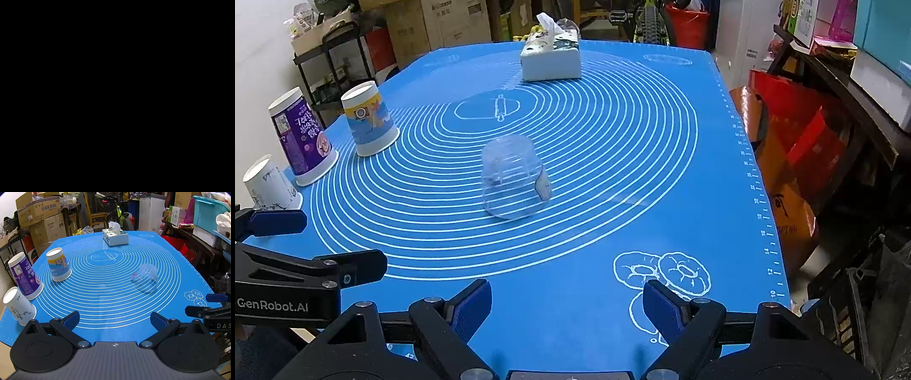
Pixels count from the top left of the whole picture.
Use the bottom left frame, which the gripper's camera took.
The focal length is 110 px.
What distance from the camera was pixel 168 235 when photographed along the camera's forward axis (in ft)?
3.767

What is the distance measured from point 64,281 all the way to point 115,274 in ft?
0.490

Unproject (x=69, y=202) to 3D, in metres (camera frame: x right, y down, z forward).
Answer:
(-0.632, -1.157, 1.039)

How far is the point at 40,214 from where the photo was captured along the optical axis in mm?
641

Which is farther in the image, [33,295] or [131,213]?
[131,213]

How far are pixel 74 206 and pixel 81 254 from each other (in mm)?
1384

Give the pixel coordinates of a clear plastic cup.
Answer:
(146,279)

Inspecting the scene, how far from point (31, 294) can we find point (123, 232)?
1.393 ft

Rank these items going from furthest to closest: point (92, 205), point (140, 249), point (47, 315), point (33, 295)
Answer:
point (92, 205) → point (140, 249) → point (33, 295) → point (47, 315)

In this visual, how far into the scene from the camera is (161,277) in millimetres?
292

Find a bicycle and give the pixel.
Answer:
(122, 216)

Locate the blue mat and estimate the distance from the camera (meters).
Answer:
(109, 296), 0.248 meters

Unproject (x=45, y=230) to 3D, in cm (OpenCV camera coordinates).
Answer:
(-67.6, -53.7, 77.9)

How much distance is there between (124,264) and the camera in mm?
340

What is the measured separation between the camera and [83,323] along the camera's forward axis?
199 mm

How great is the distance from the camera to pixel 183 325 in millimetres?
79

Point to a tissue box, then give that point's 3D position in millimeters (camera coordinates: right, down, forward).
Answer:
(115, 236), at (1, -208, 421)

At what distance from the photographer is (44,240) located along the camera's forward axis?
0.848 meters

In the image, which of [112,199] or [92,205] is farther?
[92,205]

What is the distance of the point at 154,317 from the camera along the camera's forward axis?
0.120 meters

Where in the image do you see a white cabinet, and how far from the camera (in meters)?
(151, 214), 1.193 meters

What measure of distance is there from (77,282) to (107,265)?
0.110 m
